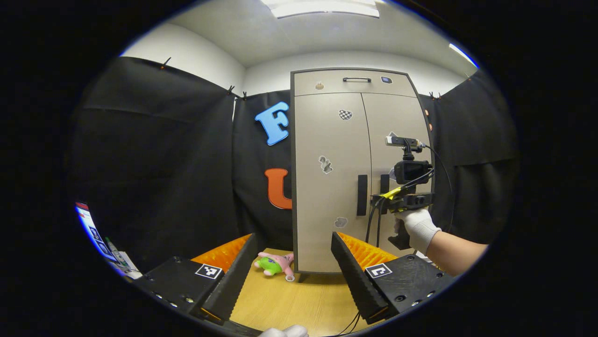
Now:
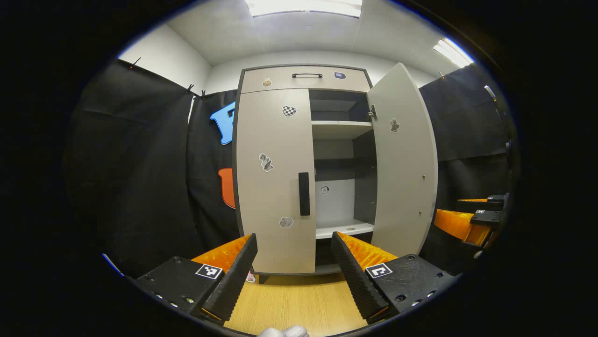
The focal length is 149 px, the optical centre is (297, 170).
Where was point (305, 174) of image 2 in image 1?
[364, 176]
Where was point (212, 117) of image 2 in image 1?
[256, 118]
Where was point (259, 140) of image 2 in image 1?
[318, 142]
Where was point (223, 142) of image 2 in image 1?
[269, 143]
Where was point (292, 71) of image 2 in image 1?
[342, 75]
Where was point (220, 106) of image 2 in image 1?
[264, 107]
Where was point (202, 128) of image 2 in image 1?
[246, 129]
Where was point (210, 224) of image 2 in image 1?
[253, 223]
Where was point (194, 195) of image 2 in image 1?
[239, 194]
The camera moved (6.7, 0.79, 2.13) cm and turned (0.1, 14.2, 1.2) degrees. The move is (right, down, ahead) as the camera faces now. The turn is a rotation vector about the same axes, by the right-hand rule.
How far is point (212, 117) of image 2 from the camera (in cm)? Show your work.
Same point in image 1: (256, 118)
Lens distortion: too large to triangulate
Depth by eye ~ 87.2 cm
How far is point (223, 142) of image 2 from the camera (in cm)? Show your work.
Same point in image 1: (269, 143)
Lens distortion: too large to triangulate
Depth by eye ~ 87.1 cm
